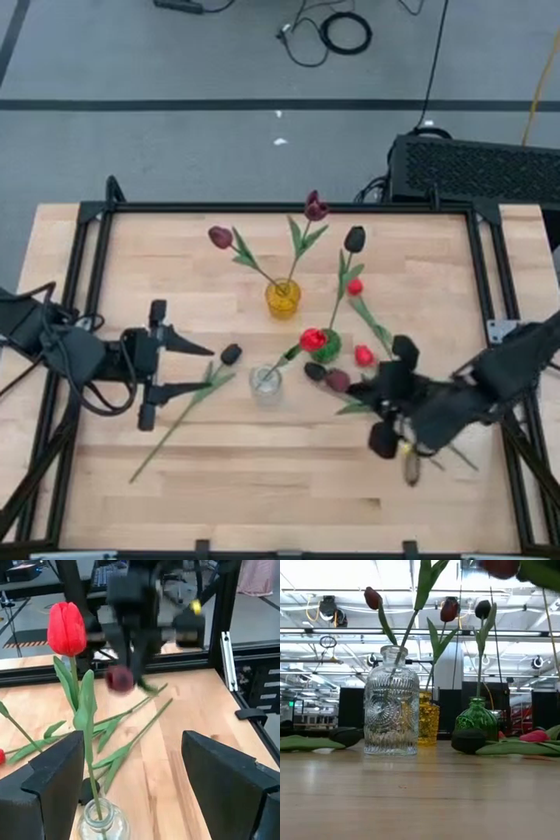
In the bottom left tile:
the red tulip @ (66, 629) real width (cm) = 3
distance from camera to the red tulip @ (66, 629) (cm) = 22
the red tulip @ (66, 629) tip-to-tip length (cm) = 5
